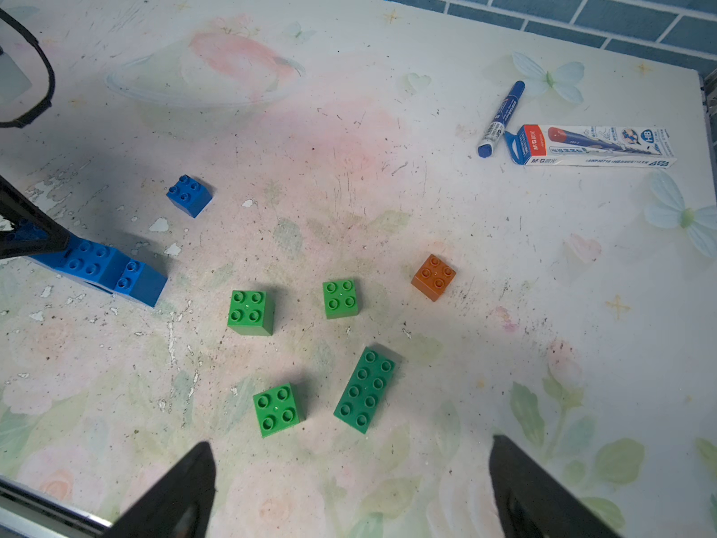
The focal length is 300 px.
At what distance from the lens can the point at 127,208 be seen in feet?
1.115

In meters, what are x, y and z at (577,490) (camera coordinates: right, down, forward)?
(0.189, 0.179, 0.266)

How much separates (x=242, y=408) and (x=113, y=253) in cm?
17.8

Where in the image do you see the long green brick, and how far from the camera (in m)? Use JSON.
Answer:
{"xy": [366, 390], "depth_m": 0.266}

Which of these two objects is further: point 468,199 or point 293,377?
point 468,199

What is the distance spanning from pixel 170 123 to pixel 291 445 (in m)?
0.394

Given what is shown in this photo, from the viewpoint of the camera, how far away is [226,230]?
336mm

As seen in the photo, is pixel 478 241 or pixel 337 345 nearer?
pixel 337 345

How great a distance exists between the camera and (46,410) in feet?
0.857

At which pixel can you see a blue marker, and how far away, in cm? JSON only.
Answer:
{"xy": [500, 119], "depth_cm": 38.5}

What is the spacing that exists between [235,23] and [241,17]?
0.015 m

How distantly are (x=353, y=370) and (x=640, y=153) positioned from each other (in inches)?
16.81

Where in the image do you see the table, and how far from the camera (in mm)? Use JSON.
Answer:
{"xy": [516, 326], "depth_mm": 315}

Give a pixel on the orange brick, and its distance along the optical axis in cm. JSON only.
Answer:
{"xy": [434, 276], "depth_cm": 30.7}

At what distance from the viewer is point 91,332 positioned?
28.7cm

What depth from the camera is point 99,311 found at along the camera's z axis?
295 mm

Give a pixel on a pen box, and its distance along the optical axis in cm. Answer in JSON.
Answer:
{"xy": [594, 145], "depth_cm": 38.8}

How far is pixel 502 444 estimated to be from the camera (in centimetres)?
9.1

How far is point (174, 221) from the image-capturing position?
337 millimetres

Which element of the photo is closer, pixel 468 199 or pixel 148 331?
pixel 148 331

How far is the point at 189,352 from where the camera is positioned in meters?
0.287

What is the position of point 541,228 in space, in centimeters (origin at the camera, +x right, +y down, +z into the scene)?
(20.8, -4.3, 35.8)
